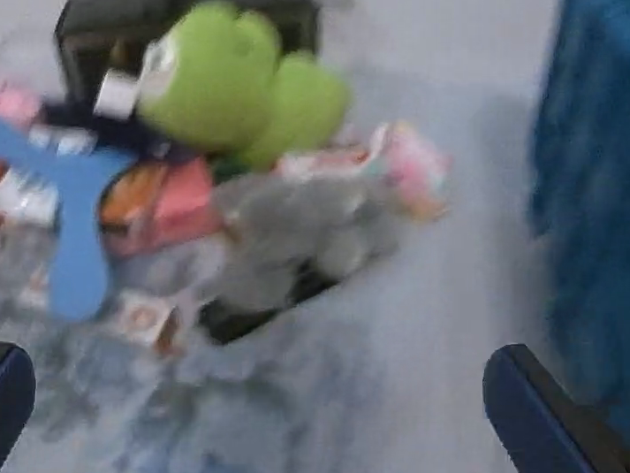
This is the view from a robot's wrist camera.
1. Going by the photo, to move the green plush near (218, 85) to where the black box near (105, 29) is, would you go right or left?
left
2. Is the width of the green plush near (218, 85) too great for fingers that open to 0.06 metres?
yes
